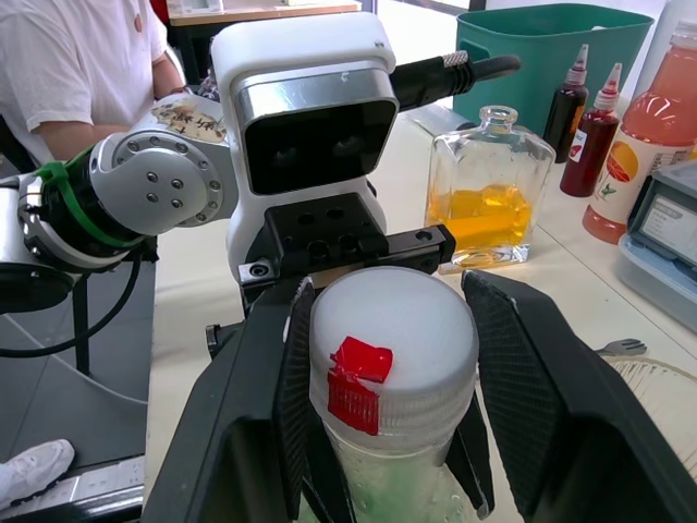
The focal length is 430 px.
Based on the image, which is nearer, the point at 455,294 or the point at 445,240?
the point at 455,294

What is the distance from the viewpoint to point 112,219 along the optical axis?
22.5cm

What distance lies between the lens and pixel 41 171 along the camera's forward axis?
0.228m

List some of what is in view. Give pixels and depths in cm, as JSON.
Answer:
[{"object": "square bottle", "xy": [487, 189], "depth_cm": 35.6}]

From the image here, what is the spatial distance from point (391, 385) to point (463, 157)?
0.995 feet

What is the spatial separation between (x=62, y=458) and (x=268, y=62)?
120.2 centimetres

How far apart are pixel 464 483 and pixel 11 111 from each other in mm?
1044

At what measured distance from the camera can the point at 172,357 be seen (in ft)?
1.044

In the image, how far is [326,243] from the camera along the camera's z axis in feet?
0.437

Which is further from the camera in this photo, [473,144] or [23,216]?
[473,144]

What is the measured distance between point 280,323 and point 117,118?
102.0cm

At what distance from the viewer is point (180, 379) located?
30.2 cm

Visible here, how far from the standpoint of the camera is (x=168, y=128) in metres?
0.209

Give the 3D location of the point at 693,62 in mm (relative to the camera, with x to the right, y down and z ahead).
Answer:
(280, -159, 340)

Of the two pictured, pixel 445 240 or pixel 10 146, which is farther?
pixel 10 146

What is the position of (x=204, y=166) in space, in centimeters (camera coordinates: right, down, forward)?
(-7.2, -4.7, 21.4)

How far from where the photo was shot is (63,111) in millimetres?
772

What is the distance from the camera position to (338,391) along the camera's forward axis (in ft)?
0.264
